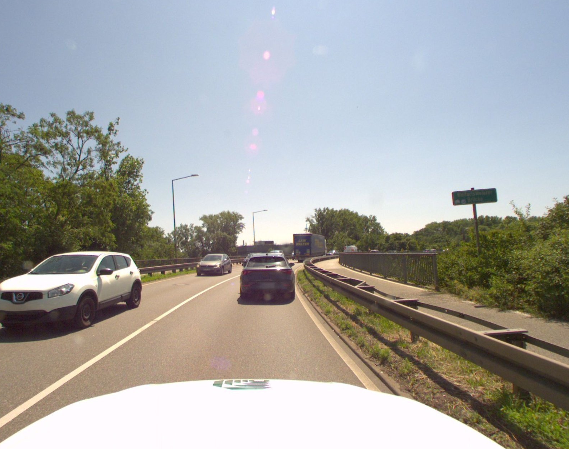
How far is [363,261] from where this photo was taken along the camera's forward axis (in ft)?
63.0

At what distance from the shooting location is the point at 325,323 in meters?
7.02

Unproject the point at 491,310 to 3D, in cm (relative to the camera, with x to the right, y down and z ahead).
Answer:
(381, 164, 708)

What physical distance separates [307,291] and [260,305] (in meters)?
2.77

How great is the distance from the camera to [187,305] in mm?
9278

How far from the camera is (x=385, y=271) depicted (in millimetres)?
14997

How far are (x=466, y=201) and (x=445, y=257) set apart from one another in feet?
6.93

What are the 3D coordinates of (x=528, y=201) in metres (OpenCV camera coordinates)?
(5.55, -0.48, 9.03)

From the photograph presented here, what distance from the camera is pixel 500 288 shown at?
298 inches

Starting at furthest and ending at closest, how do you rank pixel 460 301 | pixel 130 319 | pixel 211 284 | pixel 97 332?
1. pixel 211 284
2. pixel 460 301
3. pixel 130 319
4. pixel 97 332

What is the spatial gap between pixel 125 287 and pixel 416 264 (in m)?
8.90

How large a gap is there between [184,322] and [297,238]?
1664 inches

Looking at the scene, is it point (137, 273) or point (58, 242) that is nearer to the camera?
point (137, 273)

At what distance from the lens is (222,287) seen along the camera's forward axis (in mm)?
14866

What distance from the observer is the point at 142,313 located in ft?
26.3

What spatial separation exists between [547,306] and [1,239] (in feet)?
58.5

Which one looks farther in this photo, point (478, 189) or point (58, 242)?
point (58, 242)

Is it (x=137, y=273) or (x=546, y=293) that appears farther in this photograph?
(x=137, y=273)

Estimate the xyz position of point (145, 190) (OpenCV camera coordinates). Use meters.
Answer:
(-10.29, -2.45, 24.33)

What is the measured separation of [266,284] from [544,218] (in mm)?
6516

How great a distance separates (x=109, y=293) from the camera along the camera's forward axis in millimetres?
7496

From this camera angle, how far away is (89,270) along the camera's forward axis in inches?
338

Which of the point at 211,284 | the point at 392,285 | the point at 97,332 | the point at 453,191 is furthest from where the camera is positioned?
the point at 211,284
